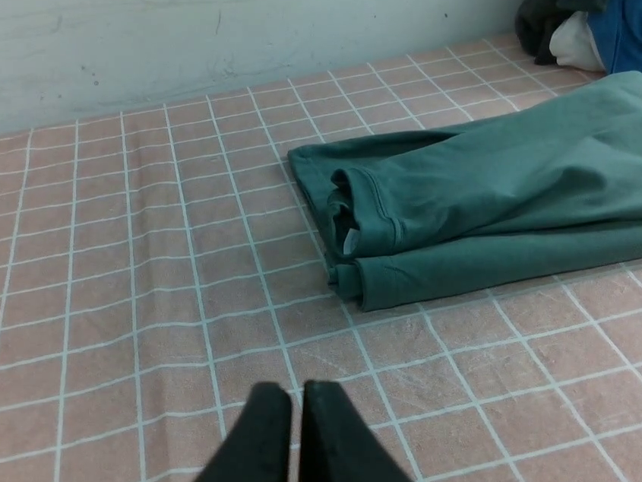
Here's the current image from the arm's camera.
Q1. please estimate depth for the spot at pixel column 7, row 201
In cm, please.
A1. 61.6

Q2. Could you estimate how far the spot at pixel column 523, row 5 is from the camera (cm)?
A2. 76.3

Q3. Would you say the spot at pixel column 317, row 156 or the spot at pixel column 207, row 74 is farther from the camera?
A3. spot at pixel column 207, row 74

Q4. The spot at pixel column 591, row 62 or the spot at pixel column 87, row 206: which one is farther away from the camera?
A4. spot at pixel column 591, row 62

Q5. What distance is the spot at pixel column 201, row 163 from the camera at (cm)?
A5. 64.0

